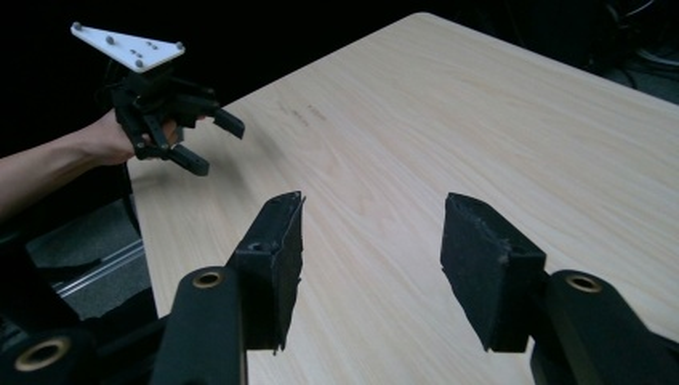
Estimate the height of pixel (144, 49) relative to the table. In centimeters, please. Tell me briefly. It's 18.2 cm up.
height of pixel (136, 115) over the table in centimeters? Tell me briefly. Its height is 12.9 cm.
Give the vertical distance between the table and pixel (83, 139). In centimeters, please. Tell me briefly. Its height is 10.6 cm.
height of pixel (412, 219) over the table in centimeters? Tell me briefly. Its height is 0.0 cm.
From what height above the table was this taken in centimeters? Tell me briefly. The camera is at 30.4 cm.
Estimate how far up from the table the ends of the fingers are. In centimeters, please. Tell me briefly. The drop is 21.5 cm.
